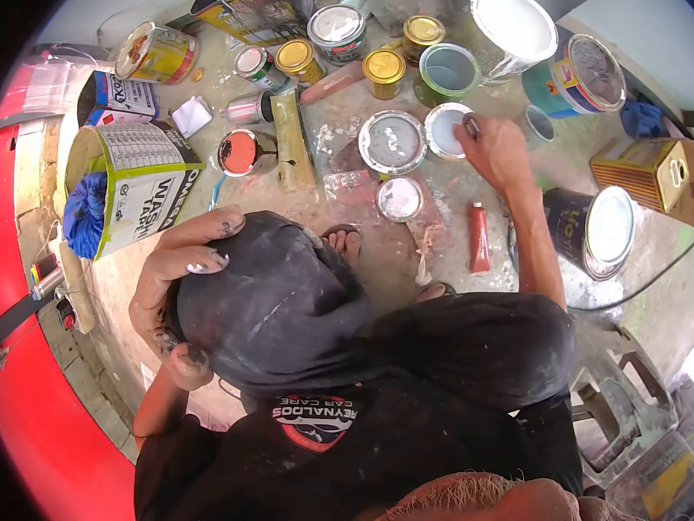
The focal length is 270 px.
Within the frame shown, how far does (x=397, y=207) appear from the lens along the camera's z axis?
55.6 centimetres

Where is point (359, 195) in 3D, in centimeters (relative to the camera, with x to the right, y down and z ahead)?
(2.6, -14.1, 56.5)

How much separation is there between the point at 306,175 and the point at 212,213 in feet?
1.408

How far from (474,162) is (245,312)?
323 mm

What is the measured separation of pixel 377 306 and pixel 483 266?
285 millimetres

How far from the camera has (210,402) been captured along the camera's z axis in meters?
0.937

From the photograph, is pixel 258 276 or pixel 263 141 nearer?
pixel 258 276

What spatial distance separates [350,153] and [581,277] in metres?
0.720

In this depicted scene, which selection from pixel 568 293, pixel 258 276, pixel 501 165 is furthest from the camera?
pixel 568 293

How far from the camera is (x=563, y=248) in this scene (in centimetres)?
42.7

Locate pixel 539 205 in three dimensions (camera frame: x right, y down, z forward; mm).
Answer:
(244, -75, 272)

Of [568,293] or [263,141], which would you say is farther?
[568,293]

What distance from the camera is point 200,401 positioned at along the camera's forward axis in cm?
94.6

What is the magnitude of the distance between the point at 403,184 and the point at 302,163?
22.5 cm

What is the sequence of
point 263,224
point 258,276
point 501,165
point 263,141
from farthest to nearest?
point 263,141
point 501,165
point 263,224
point 258,276

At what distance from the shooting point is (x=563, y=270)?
0.556m

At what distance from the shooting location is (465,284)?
0.613 meters

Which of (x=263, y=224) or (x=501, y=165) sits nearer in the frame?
(x=263, y=224)

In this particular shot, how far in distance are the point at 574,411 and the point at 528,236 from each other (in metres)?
0.794

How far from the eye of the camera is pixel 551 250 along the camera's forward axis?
27.8cm

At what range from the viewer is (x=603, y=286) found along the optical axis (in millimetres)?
548

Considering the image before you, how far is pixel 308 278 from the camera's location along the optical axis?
18.5 centimetres

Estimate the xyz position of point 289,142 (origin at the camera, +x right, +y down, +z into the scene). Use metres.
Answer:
(-0.133, -0.263, 0.546)
